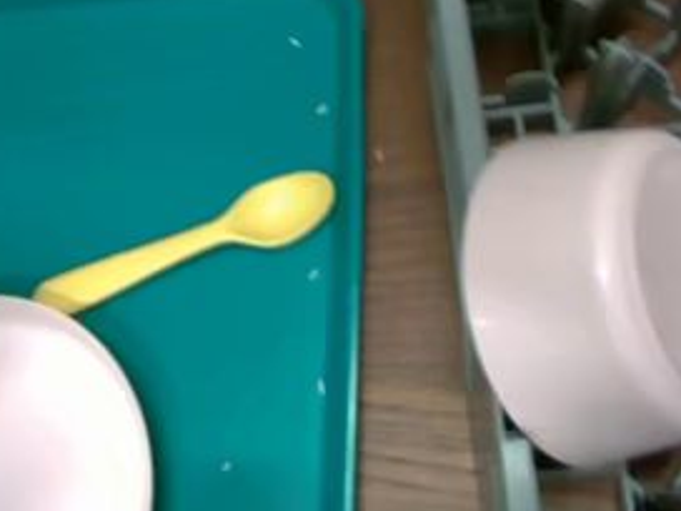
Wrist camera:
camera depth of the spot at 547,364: 9.9 in
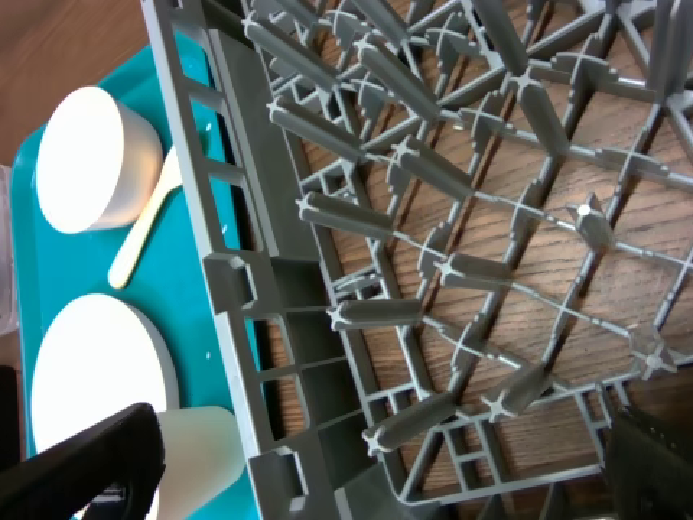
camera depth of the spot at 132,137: 14.6 in
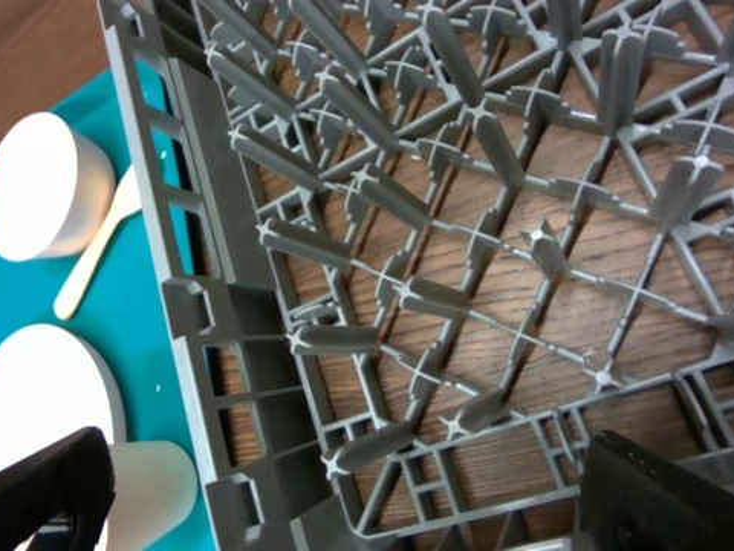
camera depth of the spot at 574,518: 9.3 in
